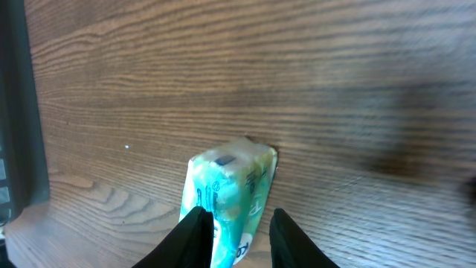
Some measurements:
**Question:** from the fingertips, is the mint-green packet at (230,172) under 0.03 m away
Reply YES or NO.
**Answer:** YES.

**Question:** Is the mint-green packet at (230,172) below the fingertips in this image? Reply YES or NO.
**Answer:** NO.

